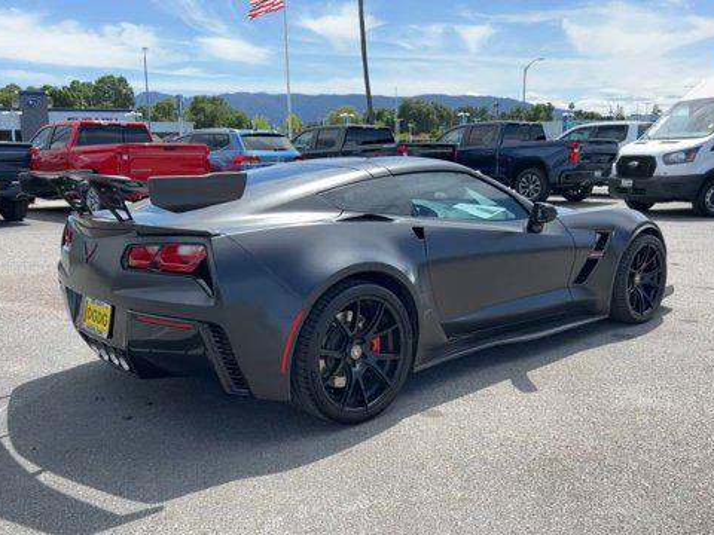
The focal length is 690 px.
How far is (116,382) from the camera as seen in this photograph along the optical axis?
4.06 metres

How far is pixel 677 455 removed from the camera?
10.0 ft

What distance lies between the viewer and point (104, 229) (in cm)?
339

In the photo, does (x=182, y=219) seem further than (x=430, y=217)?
No

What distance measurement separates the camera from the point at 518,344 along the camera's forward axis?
15.6 ft

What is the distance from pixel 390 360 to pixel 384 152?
33.8 ft

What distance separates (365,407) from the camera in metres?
3.43

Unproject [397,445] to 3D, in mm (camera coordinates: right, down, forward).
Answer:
(191, 829, 3200)

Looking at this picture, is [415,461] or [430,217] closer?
[415,461]

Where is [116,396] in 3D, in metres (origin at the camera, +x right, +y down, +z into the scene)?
(-1.35, 0.73, 3.85)

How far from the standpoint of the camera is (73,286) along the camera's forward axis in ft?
11.9

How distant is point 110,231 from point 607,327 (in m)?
3.58

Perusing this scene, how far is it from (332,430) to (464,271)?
3.98ft

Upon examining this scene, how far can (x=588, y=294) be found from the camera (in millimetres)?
4768

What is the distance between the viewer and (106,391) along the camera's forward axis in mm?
3922

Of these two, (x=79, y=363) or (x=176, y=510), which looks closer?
(x=176, y=510)

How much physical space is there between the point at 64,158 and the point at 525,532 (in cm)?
1192

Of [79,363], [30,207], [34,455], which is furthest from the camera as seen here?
[30,207]

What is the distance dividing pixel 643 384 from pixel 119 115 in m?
71.6

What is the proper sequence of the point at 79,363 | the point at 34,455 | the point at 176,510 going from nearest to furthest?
the point at 176,510 < the point at 34,455 < the point at 79,363

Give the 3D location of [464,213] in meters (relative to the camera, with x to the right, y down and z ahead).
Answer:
(0.66, -0.33, 4.19)

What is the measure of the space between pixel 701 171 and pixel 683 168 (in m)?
0.32

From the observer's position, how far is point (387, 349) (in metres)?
3.57
